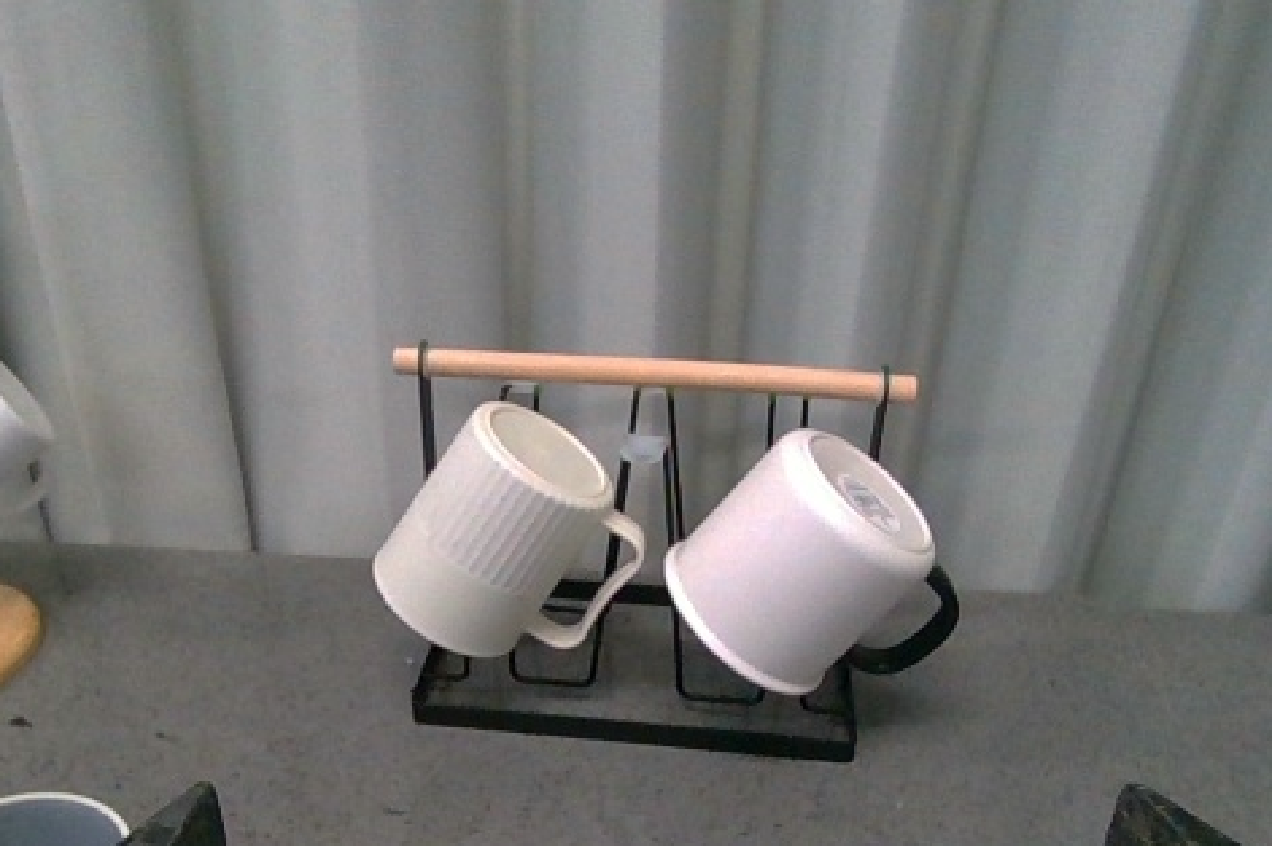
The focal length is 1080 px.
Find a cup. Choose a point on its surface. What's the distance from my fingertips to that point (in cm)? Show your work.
Where the fingertips would meet: pixel (641, 811), depth ≈ 10.0 cm
Cup: pixel (516, 497), depth ≈ 46.8 cm
Forward = object depth - fingertip depth = 46.8 - 10.0 = 36.8 cm
Right of the fingertips ≈ -2.6 cm
Down from the fingertips ≈ -5.4 cm
Straight-line distance = sqrt(forward^2 + right^2 + down^2) = sqrt(36.8^2 + (-2.6)^2 + (-5.4)^2) = 37.3 cm
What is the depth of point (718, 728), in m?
0.535
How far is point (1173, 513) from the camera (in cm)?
66.0
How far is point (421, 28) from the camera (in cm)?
53.8
